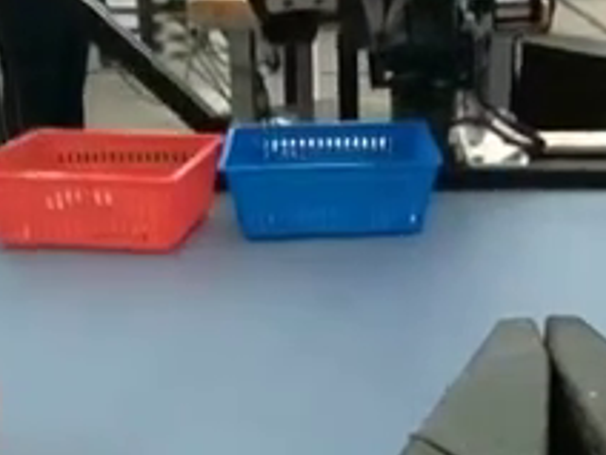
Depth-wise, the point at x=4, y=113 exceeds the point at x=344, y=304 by 249 mm.
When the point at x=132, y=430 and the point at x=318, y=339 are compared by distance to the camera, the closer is the point at x=132, y=430.
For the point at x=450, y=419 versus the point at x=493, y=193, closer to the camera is the point at x=450, y=419.
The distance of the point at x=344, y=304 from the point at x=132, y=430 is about 163 mm.
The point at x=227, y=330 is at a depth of 522 mm.
